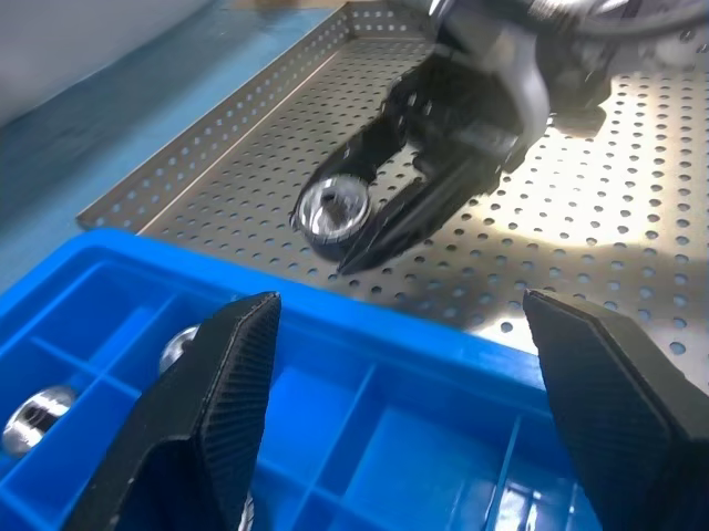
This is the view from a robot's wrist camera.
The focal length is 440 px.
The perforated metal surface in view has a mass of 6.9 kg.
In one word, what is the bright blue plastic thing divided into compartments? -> Tray
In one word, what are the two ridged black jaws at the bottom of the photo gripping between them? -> Nothing
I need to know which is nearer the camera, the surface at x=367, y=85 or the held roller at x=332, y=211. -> the held roller at x=332, y=211
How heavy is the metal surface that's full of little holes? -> The perforated metal surface has a mass of 6.9 kg.
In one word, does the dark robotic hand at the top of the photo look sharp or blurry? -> Blurry
